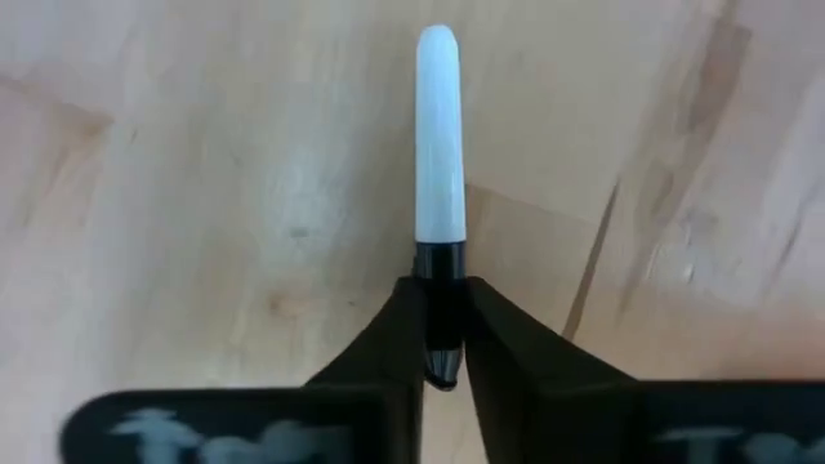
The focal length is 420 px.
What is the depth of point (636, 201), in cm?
11.3
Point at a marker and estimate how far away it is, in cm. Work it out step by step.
Position in the image: (440, 163)
Edges: (417, 207), (465, 207)
Size in the image = 465 − 417 = 48 px
Real size ≈ 1.2 cm
Distance = focal length × real size / size in the image = 420 × 1.2 / 48 = 10.5 cm
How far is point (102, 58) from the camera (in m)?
0.100
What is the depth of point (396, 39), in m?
0.105
